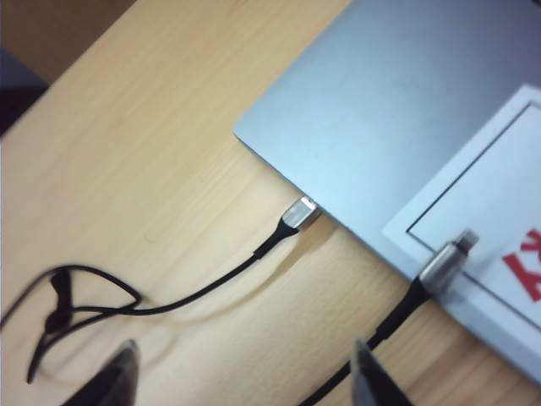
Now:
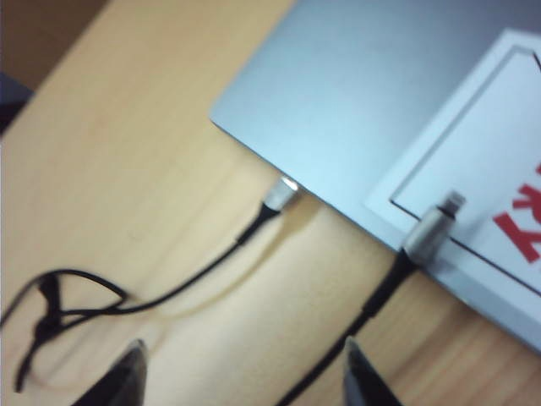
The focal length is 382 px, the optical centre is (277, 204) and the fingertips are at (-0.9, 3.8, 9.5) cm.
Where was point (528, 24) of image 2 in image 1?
out of view
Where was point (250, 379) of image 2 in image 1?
[260, 388]
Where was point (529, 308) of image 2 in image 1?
[530, 342]
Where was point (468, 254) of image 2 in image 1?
[478, 288]
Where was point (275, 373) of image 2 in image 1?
[285, 384]
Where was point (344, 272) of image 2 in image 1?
[356, 293]
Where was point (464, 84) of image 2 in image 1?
[481, 131]
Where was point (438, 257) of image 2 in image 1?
[450, 288]
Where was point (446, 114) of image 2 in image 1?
[462, 158]
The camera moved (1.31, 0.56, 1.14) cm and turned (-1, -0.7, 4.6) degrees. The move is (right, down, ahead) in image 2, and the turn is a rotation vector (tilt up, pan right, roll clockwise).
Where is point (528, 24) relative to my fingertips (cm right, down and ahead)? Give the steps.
Match in image 1: out of view, so can't triangulate
Depth by eye ≈ 15.1 cm
Right of the camera = (x - centre x) · depth / focal length = (528 - 277) · 15.1 / 382 = 9.9 cm
Down from the camera = (y - centre y) · depth / focal length = (24 - 204) · 15.1 / 382 = -7.1 cm
From the fingertips = (right, down, depth) - fingertips = (9.9, -7.1, 15.1) - (-0.9, 3.8, 9.5) = (10.8, -10.9, 5.6) cm
Between the fingers? no
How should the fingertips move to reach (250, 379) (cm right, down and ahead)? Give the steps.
Match in image 1: (260, 388)
Lens distortion: small
With the camera's turn undone = (260, 388) rotated by (1, 0.7, -4.6) degrees = (279, 380)
Parallax in x = 279 - 250 = 29 px
Pixels from centre = 279 - 277 = 2 px
Depth = (focal length · move right - pixels from centre · move ahead) / parallax = (382 · 1.31 - 2 · 1.14) / 29 = (500.42 - 2.28) / 29 = 498.14 / 29 = 17.2 cm
Right of the camera = (x - centre x) · depth / focal length = (250 - 277) · 17.2 / 382 = -1.2 cm
Down from the camera = (y - centre y) · depth / focal length = (379 - 204) · 17.2 / 382 = 7.9 cm
From the fingertips = (right, down, depth) - fingertips = (-1.2, 7.9, 17.2) - (-0.9, 3.8, 9.5) = (-0.3, 4.1, 7.7) cm
Between the fingers? no
